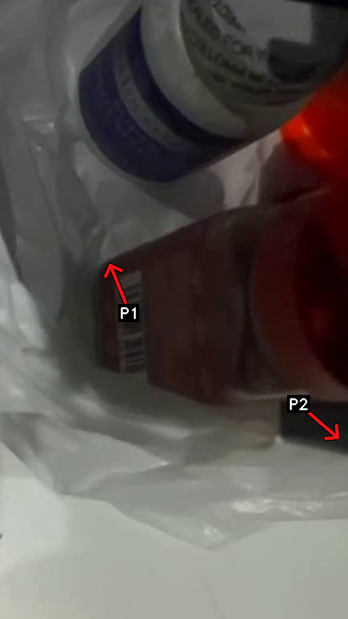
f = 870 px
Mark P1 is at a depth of 9.5 inches.
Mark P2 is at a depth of 5.3 inches.
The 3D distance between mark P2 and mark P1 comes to 4.7 inches.
